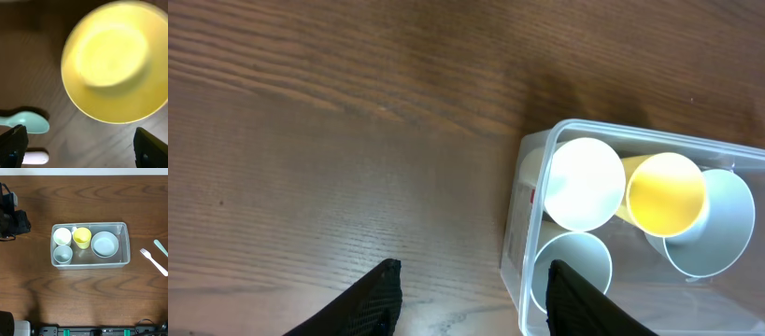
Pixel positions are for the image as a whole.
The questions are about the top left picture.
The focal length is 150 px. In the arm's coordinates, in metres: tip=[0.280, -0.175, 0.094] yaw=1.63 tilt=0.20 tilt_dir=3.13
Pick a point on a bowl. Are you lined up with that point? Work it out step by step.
Bowl: at (124, 60)
Where the gripper would land: (77, 98)
Offset right in the image: about 0.057 m
Offset up in the image: about 0.042 m
Image right, in the arm's axes = (cos(yaw), sin(yaw)) = (cos(1.63), sin(1.63)) = (-0.059, 0.998)
Image up, in the arm's axes = (-sin(yaw), cos(yaw)) = (-0.998, -0.059)
Move = offset right * image right + offset up * image up = 0.057 * (-0.059, 0.998) + 0.042 * (-0.998, -0.059) = (-0.045, 0.054) m
New position = tip + move = (0.280, -0.175) + (-0.045, 0.054) = (0.235, -0.121) m
Distance to move = sqrt((-0.045)^2 + 0.054^2) = 0.070 m
Lined up (within 0.02 m)? 0.070 >= 0.02, so no
